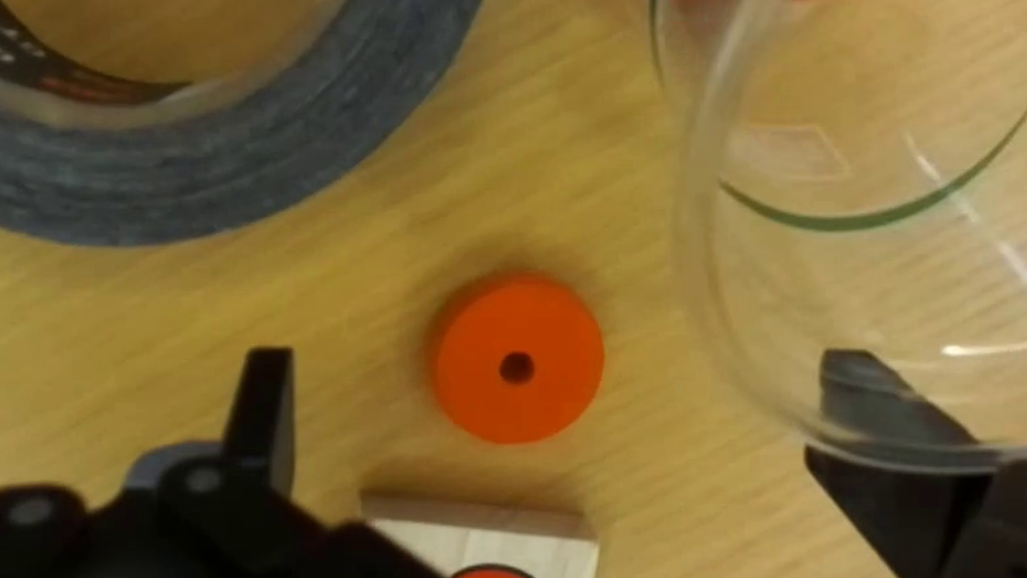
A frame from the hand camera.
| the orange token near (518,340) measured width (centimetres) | 3.7 |
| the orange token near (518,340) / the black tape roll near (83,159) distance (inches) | 3.8 |
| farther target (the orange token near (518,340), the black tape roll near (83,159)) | orange token |
